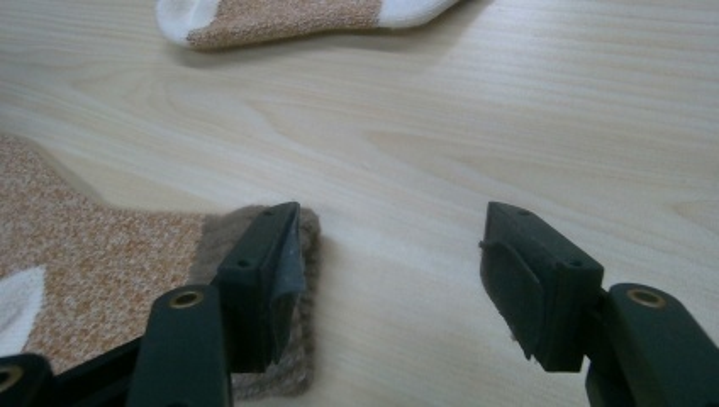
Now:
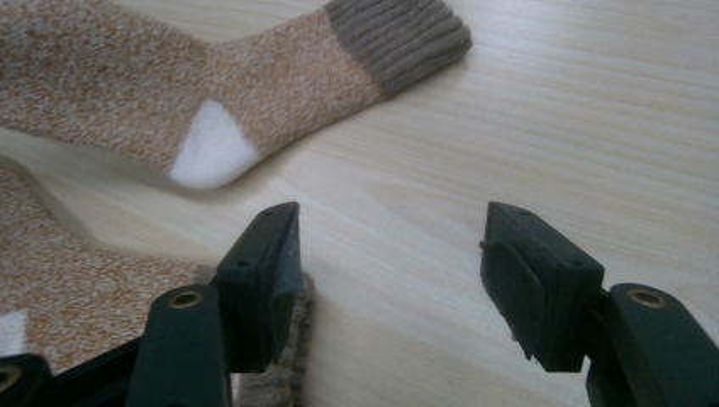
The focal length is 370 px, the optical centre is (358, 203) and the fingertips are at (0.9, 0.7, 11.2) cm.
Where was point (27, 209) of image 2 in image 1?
[43, 177]
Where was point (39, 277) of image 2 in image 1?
[56, 235]
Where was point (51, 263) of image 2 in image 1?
[67, 223]
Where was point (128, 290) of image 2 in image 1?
[140, 242]
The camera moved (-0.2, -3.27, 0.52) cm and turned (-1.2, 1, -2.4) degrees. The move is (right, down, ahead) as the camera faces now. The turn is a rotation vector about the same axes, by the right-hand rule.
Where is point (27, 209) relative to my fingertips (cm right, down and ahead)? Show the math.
Match in image 1: (43, 177)
Lens distortion: small
With the camera's turn undone = (43, 177) rotated by (1.2, -1, 2.4) degrees = (33, 155)
Shift in y = 155 - 209 = -54 px
Pixels from centre = 155 - 203 = -48 px
Depth = (focal length * move down - pixels from centre * move ahead) / shift = (370 * (-3.27) - (-48) * 0.52) / (-54) = (-1209.9 - (-24.96)) / (-54) = -1184.94 / (-54) = 21.9 cm
Right of the camera ~ -19.8 cm
Down from the camera ~ 0.4 cm
Offset = (right, down, depth) - fingertips = (-19.8, 0.4, 21.9) - (0.9, 0.7, 11.2) = (-20.7, -0.3, 10.7) cm
Between the fingers? no
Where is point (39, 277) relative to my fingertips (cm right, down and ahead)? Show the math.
Match in image 1: (56, 235)
Lens distortion: small
With the camera's turn undone = (56, 235) rotated by (1.2, -1, 2.4) degrees = (45, 215)
Shift in y = 215 - 277 = -62 px
Pixels from centre = 215 - 203 = 12 px
Depth = (focal length * move down - pixels from centre * move ahead) / shift = (370 * (-3.27) - 12 * 0.52) / (-62) = (-1209.9 - 6.24) / (-62) = -1216.14 / (-62) = 19.6 cm
Right of the camera ~ -17.1 cm
Down from the camera ~ 4.0 cm
Offset = (right, down, depth) - fingertips = (-17.1, 4.0, 19.6) - (0.9, 0.7, 11.2) = (-18.0, 3.3, 8.4) cm
Between the fingers? no
